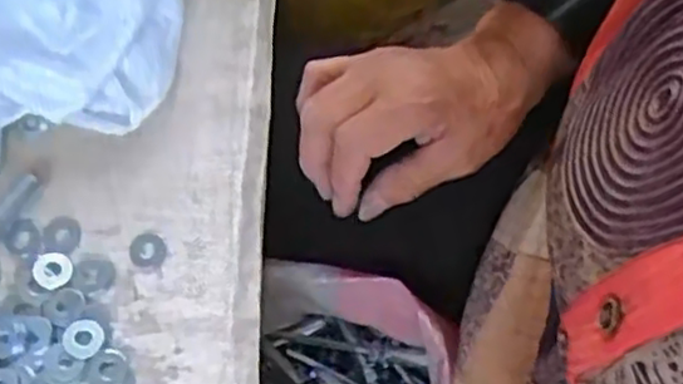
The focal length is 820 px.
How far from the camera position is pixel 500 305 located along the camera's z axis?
420mm

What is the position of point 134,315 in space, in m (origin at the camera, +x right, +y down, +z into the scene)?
(-0.098, 0.059, 0.391)

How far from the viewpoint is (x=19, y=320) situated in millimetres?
380

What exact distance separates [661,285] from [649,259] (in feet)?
0.04

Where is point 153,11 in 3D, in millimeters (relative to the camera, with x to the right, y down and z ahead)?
(-93, -90, 405)

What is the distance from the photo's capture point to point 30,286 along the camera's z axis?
383mm

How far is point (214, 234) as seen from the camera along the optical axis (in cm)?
40.5

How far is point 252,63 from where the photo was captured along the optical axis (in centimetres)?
43.1

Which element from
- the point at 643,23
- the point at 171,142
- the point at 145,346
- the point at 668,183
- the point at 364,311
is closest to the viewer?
the point at 668,183

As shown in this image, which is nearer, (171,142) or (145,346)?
(145,346)

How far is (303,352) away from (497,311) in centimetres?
17.7

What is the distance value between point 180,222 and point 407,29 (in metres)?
0.32

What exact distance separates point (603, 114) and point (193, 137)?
0.681ft

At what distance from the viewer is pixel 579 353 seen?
301 mm

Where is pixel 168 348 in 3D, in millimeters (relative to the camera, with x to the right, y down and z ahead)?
(-81, 73, 387)

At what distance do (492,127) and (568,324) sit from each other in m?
0.14

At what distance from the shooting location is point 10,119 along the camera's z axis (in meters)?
0.40

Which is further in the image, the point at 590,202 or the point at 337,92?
the point at 337,92

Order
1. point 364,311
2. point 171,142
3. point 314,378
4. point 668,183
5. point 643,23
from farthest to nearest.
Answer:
point 314,378, point 364,311, point 171,142, point 643,23, point 668,183

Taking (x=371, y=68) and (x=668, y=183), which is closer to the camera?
(x=668, y=183)

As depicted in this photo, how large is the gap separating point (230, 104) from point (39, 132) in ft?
0.32

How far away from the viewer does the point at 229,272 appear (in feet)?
1.32

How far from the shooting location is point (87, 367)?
0.38 metres
